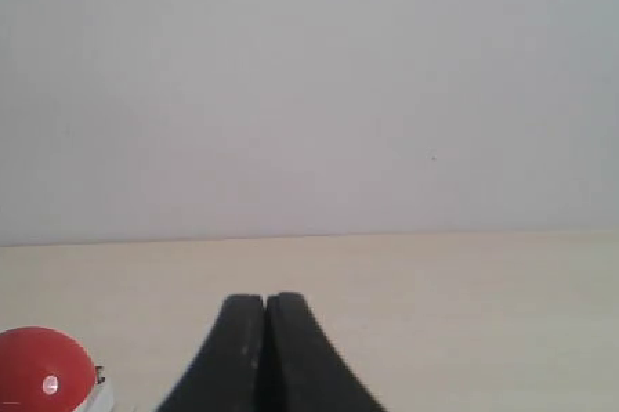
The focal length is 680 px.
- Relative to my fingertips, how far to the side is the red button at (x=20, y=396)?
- Close to 13.7 centimetres left.
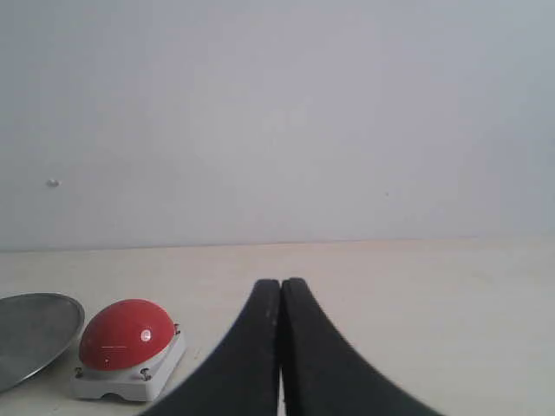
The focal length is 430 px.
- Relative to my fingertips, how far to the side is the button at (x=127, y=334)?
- Close to 13.7 centimetres left.
